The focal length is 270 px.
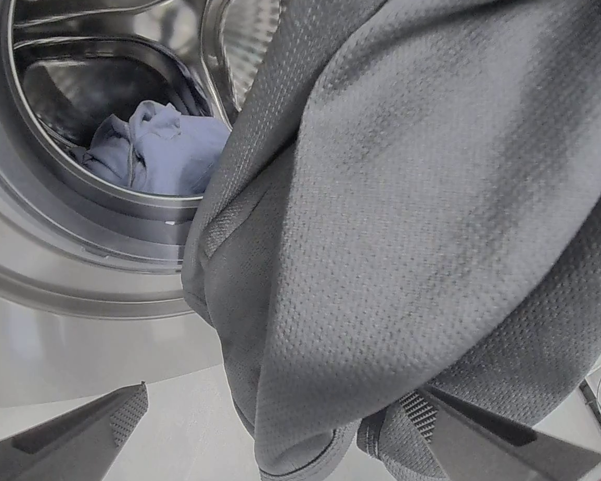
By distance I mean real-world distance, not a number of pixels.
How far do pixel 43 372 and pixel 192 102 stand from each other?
439mm

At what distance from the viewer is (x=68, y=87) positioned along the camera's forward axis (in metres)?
0.27

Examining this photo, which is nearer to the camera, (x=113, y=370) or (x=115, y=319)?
(x=115, y=319)

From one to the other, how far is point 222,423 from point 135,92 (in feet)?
1.83

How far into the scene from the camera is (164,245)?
20.1 cm

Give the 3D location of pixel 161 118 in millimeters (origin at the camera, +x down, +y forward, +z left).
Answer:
(-161, 304, 177)

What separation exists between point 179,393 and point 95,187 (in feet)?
1.21

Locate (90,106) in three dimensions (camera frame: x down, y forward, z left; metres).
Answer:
(-0.210, 0.309, 0.311)

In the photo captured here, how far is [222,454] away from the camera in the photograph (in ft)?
1.14

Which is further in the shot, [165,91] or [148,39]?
[165,91]

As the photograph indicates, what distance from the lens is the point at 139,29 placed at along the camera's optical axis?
0.26 meters

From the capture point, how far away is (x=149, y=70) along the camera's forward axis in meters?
0.31

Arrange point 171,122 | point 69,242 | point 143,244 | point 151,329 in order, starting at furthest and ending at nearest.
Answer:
1. point 171,122
2. point 151,329
3. point 143,244
4. point 69,242

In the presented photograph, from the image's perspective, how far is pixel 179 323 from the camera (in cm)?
27.3

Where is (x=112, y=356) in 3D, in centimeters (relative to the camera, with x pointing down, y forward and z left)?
(13.4, 24.7, 21.3)

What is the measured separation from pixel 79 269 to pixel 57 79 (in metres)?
0.32

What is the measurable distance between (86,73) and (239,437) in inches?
24.45

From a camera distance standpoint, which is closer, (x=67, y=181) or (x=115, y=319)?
(x=67, y=181)

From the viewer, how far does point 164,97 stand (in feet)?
1.19

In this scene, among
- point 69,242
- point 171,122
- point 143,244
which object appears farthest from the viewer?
point 171,122

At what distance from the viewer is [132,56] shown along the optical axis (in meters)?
0.28

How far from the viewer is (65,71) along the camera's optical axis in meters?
0.25

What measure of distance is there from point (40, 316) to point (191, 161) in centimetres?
24.2
